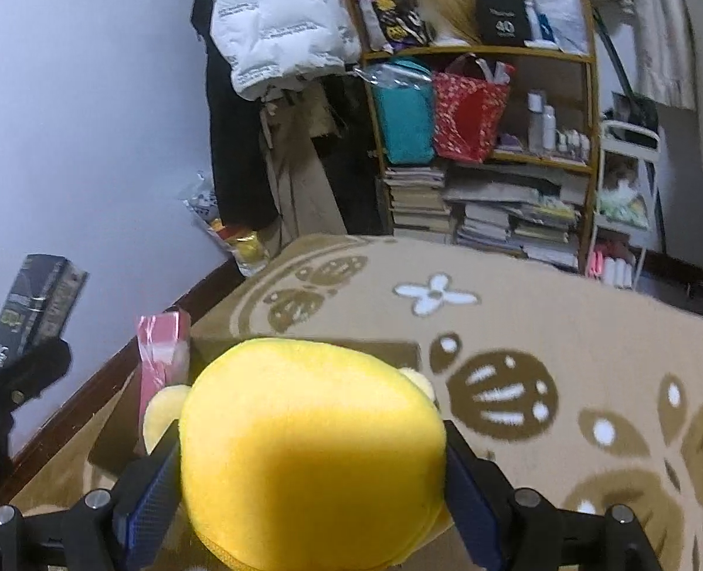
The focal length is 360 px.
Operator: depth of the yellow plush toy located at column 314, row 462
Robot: About 8.4 cm.
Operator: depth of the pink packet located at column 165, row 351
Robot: About 27.6 cm.
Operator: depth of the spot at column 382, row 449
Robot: About 8.9 cm.
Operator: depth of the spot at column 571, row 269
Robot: About 101.6 cm.
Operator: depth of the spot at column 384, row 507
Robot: About 8.3 cm.
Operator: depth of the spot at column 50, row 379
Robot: About 10.9 cm.
